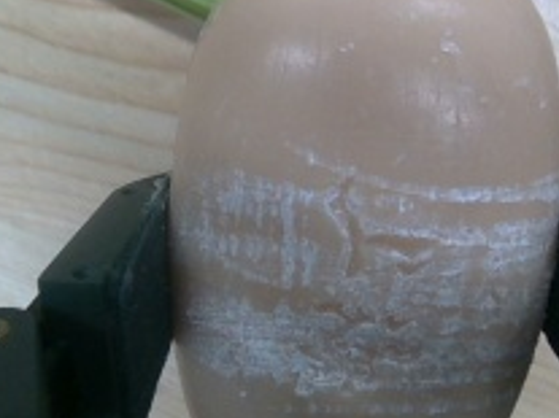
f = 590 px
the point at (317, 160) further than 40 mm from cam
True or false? true
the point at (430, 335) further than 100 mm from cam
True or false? false
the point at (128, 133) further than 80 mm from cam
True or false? true
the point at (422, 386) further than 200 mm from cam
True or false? false
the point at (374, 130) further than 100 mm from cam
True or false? false
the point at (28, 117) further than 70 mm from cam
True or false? true
